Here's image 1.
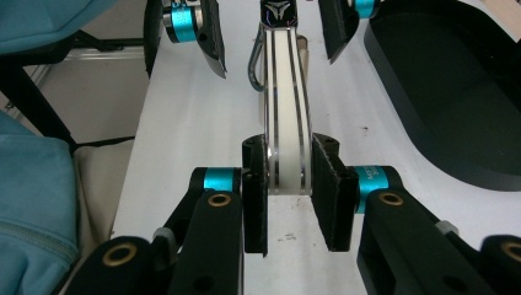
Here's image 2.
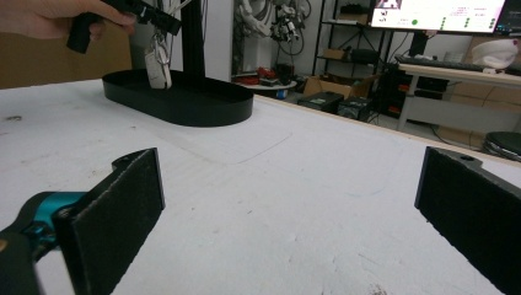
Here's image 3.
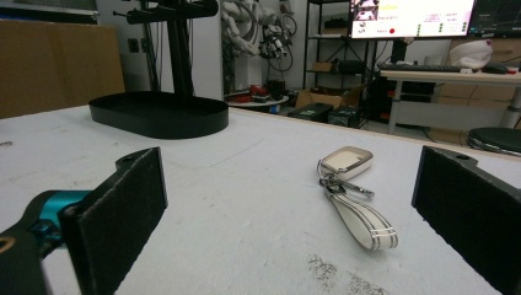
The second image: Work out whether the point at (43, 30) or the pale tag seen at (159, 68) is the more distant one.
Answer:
The pale tag seen at (159, 68)
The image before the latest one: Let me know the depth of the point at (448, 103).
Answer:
155.1 centimetres
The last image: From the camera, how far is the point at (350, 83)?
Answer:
298.2 centimetres
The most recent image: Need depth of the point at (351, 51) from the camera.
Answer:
299.6 centimetres
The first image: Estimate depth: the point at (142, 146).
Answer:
29.4 centimetres
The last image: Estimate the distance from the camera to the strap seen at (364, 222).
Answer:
18.2 centimetres
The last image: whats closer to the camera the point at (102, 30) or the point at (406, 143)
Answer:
The point at (406, 143)
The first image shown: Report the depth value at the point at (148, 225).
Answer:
24.3 centimetres
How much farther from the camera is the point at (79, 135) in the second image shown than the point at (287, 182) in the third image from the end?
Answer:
22.6 centimetres
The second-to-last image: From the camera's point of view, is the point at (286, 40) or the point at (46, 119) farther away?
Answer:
The point at (286, 40)
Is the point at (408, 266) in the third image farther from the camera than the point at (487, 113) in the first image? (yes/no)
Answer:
No
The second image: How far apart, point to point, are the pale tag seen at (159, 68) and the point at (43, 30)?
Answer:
14.2 centimetres
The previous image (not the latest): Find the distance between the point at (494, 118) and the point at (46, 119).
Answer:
192.7 centimetres
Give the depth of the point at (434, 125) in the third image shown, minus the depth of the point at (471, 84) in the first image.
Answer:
130.0 centimetres
